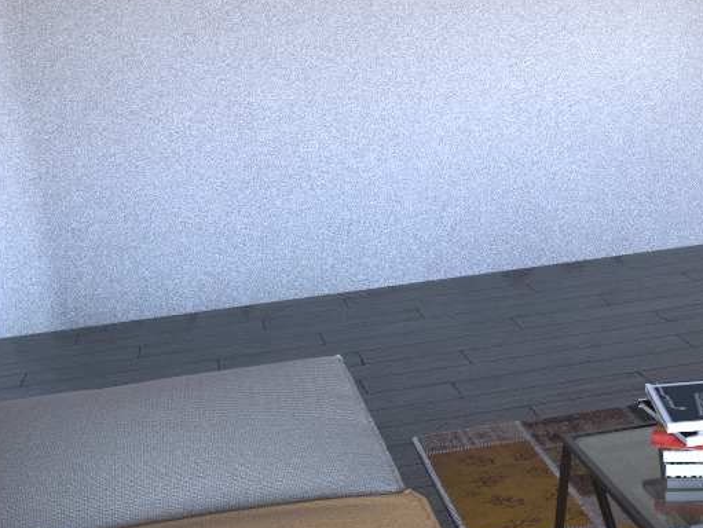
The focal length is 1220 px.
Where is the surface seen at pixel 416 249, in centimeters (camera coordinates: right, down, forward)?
(27, -6, 501)

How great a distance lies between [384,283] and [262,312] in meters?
0.54

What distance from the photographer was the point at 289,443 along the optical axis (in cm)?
233

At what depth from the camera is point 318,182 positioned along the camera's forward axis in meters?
4.89

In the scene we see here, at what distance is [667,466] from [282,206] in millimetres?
3112

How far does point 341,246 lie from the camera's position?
4960mm

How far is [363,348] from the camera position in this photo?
4.20 meters

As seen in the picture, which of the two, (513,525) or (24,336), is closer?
(513,525)

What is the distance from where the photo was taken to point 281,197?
4.88m

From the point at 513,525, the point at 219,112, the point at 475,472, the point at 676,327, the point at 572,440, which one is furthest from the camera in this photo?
the point at 219,112

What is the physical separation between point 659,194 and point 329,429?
3072 millimetres

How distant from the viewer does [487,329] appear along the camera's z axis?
427 cm

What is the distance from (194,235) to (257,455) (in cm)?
267

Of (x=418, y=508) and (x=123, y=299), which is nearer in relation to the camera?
(x=418, y=508)

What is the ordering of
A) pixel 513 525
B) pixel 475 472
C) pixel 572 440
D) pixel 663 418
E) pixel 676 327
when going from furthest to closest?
pixel 676 327 > pixel 475 472 > pixel 513 525 > pixel 572 440 > pixel 663 418

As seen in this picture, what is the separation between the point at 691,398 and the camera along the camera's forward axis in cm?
199

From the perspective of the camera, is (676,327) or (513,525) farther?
(676,327)

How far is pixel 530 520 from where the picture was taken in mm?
2733

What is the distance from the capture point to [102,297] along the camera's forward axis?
191 inches

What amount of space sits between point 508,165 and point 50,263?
188 centimetres

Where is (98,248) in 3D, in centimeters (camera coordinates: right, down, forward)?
(-100, -6, 482)

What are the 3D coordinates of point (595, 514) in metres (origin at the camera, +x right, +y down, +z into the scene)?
(0.55, 0.56, 2.72)

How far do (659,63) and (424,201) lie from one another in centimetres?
112
